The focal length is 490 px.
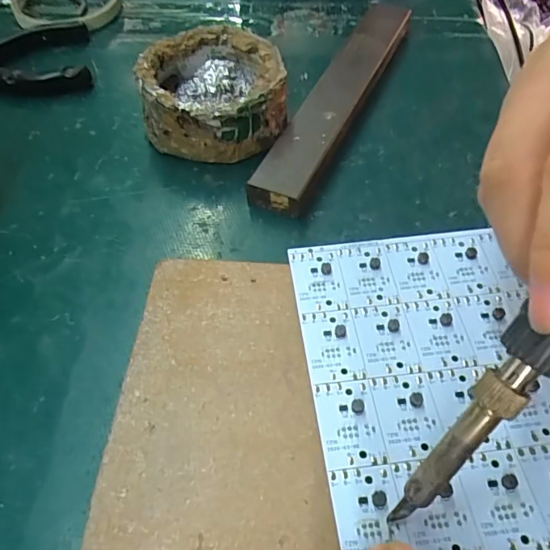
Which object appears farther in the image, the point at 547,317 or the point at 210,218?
the point at 210,218

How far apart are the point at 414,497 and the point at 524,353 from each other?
0.180 feet

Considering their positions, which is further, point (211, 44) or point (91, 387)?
point (211, 44)

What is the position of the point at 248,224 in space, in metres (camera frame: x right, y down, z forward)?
(-0.014, -0.026, 0.252)

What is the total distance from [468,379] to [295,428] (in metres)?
0.066

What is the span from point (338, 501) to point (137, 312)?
4.64 inches

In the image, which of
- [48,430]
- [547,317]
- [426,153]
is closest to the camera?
[547,317]

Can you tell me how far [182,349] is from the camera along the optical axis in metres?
0.199

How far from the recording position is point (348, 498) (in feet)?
0.520

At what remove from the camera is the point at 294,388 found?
7.47 inches

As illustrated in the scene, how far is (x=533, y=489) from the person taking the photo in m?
0.159

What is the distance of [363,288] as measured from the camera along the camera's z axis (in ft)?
0.671

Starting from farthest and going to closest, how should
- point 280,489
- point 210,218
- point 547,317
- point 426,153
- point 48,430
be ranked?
point 426,153
point 210,218
point 48,430
point 280,489
point 547,317

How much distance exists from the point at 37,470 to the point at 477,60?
0.356 m

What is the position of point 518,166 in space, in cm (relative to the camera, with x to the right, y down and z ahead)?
(6.3, -2.8, 12.8)

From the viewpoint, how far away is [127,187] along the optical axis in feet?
0.879

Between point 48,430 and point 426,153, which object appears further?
point 426,153

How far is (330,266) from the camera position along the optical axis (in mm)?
208

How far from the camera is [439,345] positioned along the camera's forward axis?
190mm

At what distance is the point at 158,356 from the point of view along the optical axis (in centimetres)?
19.7

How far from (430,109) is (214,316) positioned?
204mm

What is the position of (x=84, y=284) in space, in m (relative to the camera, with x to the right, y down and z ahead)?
(-0.091, 0.005, 0.230)

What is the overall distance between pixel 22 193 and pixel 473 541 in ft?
0.863
